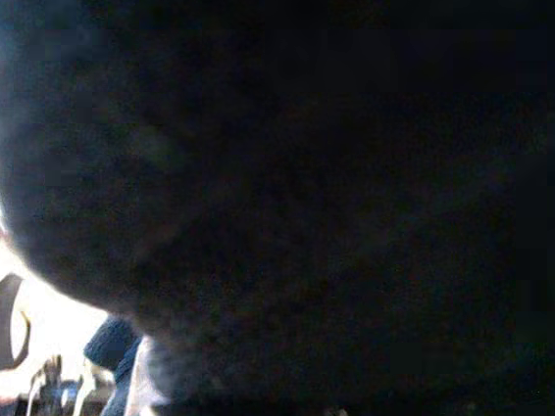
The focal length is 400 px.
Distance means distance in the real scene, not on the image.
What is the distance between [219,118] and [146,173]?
1.3 cm

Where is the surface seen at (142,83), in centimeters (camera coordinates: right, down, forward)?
(-1.7, -1.6, 5.0)

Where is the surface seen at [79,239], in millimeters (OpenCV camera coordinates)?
(-30, 5, 59)

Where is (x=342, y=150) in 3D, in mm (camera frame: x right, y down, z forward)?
(11, -10, 68)

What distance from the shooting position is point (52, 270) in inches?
2.37

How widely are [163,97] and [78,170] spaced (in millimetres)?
16

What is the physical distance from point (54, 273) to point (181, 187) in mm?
25

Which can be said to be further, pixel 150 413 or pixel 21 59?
pixel 150 413

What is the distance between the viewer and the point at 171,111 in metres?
0.052

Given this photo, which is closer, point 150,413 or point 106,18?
point 106,18

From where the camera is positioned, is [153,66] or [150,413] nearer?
[153,66]

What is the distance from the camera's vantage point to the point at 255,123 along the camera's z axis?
0.190ft

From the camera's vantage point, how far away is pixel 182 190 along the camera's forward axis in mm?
57

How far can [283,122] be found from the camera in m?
0.061

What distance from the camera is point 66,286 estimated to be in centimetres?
6.2

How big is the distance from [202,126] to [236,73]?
0.042ft

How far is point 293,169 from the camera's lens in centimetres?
6.4

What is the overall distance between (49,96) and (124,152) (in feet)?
0.038

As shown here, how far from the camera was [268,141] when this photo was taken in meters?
0.060

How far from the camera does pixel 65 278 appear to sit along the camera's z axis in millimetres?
61
